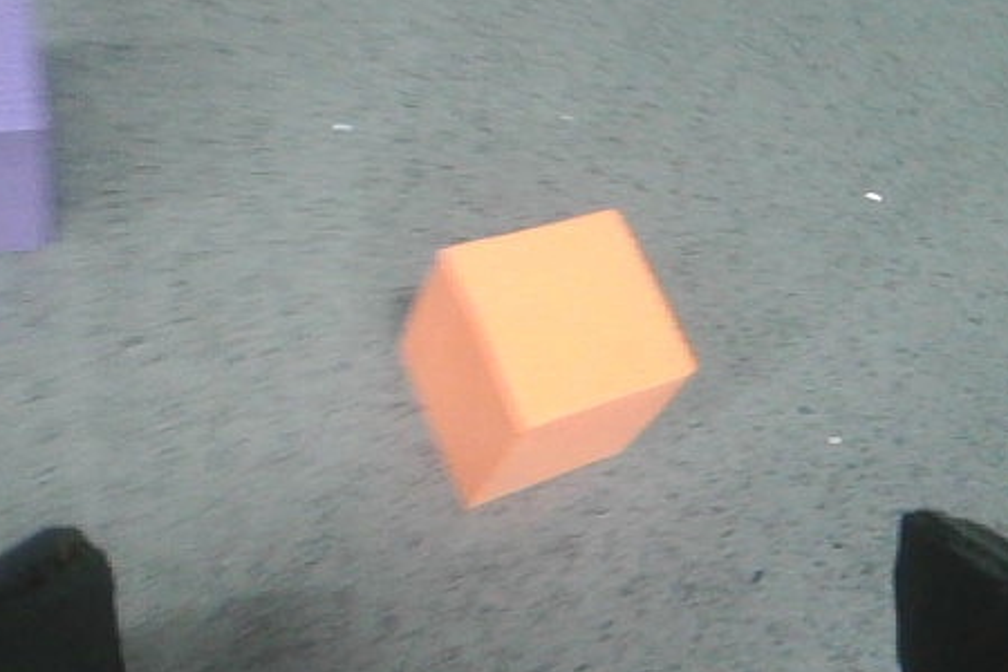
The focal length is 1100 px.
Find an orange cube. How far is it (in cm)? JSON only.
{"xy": [543, 343], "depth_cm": 30.2}
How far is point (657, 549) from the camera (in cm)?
35.0
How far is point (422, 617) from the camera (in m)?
0.318
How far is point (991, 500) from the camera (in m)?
0.396
